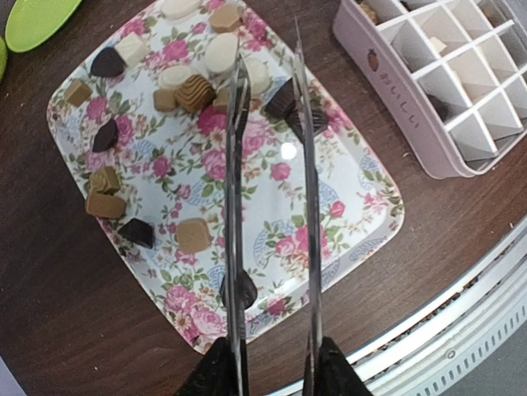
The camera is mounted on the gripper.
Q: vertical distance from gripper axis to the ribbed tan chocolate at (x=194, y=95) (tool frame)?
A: 8 cm up
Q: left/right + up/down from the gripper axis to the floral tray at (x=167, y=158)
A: 9 cm to the left, then 3 cm up
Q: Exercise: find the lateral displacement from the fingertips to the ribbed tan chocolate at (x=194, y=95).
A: 6 cm to the left
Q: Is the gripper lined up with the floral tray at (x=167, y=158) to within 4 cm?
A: nope
